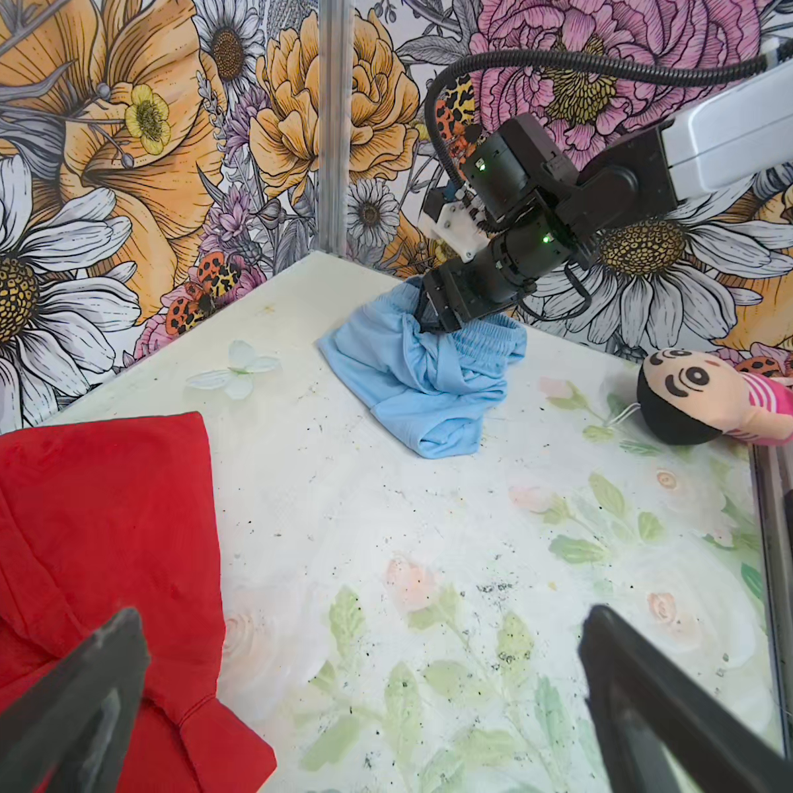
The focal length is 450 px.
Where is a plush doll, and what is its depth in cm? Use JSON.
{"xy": [709, 405], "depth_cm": 48.2}
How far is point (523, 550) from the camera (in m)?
0.422
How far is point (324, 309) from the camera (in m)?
0.696
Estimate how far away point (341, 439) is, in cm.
51.0
